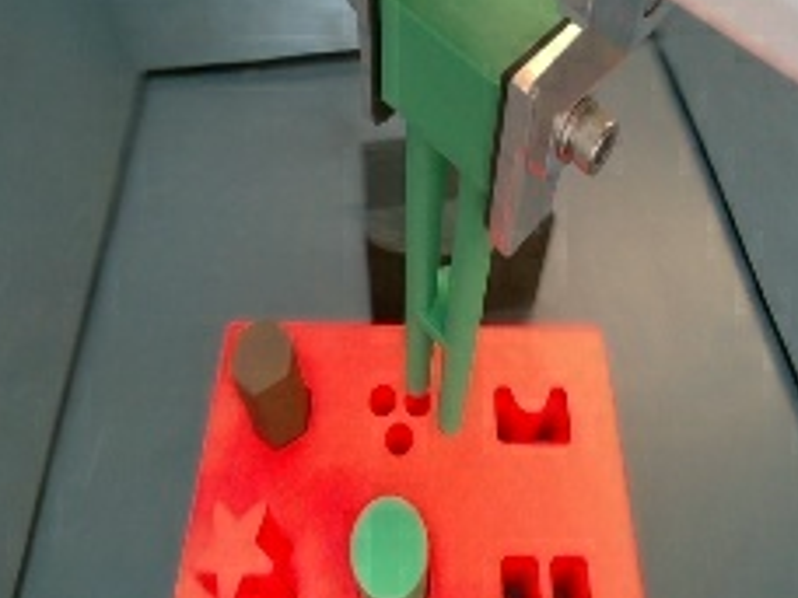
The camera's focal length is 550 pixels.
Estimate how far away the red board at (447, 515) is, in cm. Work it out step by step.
True size ≈ 22.6 cm
Opposite edges: (194, 515), (628, 515)
Size in pixels = 628 − 194 = 434 px
Distance from the camera = focal length × true size / size in pixels = 550 × 22.6 / 434 = 28.6 cm
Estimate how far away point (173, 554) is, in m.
0.322
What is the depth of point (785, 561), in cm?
32.0
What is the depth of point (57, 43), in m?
0.445
